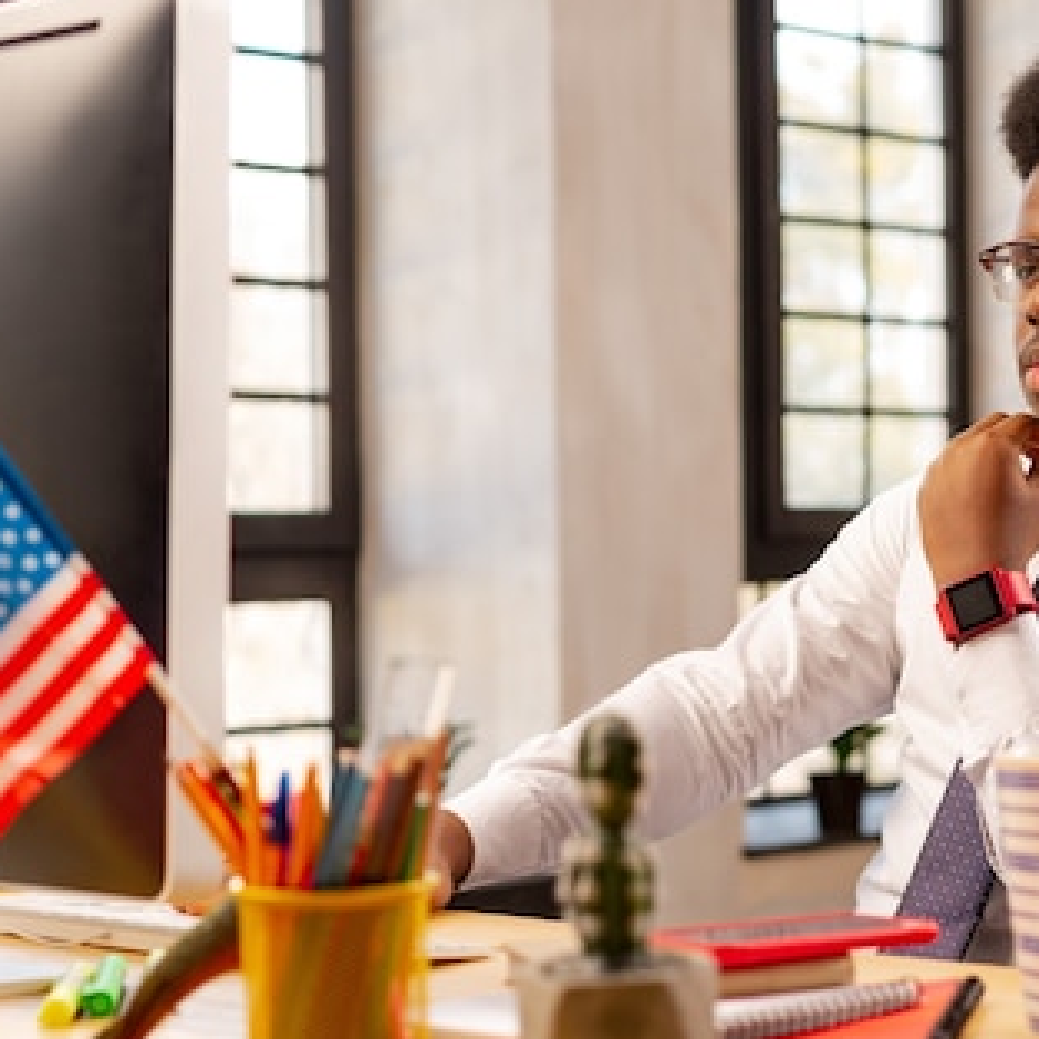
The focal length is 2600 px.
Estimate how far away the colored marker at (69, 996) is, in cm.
133.8
